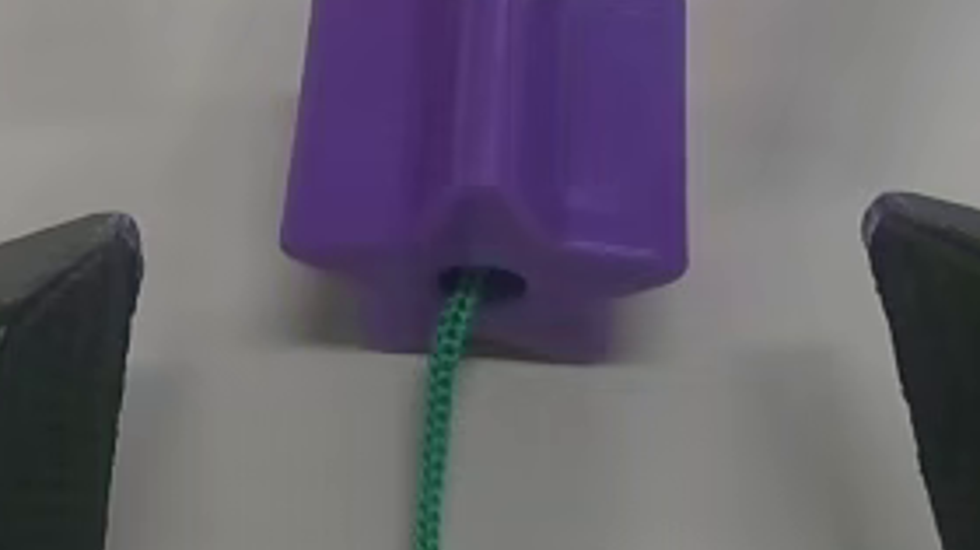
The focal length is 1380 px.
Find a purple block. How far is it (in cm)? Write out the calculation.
Position in the image: (495, 85)
Edges: (299, 112), (683, 134)
Size in pixels = sqrt((683 - 299)^2 + (134 - 112)^2) = 385 px
Actual size: about 2.9 cm
Depth = focal length * actual size / size in pixels = 1380 * 2.9 / 385 = 10.4 cm
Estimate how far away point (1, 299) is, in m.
0.075
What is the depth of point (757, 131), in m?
0.123
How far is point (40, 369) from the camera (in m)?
0.075
